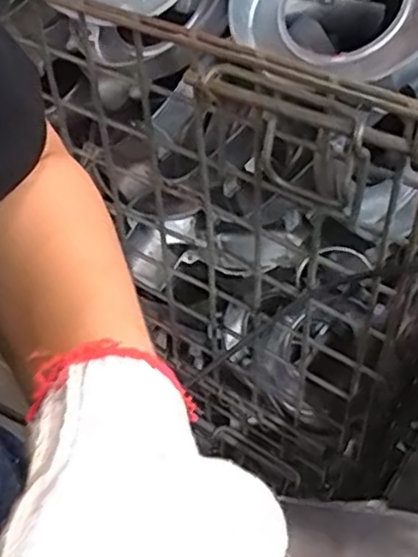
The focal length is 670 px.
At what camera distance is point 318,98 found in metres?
0.396

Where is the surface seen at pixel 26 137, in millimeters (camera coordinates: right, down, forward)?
(-79, -62, 289)

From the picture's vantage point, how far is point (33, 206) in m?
0.288

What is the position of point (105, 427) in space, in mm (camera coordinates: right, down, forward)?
(-29, 42, 193)

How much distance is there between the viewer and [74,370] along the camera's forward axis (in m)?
0.209

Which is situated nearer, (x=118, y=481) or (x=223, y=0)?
(x=118, y=481)

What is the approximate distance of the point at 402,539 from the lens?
0.262 meters

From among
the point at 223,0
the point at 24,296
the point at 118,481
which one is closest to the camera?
the point at 118,481

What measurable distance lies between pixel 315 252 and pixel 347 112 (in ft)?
0.447

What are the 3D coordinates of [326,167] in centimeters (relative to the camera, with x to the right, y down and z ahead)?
(7.9, -7.5, 44.2)

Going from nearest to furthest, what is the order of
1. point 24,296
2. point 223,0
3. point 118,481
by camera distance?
point 118,481, point 24,296, point 223,0

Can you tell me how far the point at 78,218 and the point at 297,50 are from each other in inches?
9.33

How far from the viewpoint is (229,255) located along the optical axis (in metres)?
0.585

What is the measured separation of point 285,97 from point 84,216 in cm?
17.7

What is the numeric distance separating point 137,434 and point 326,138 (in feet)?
0.917

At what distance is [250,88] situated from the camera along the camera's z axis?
1.386ft

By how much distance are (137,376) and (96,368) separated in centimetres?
1.3

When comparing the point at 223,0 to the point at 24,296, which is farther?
the point at 223,0

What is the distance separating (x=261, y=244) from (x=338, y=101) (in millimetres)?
191

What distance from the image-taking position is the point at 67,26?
533mm

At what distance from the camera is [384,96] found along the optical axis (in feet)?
1.215

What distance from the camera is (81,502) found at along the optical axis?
174 mm
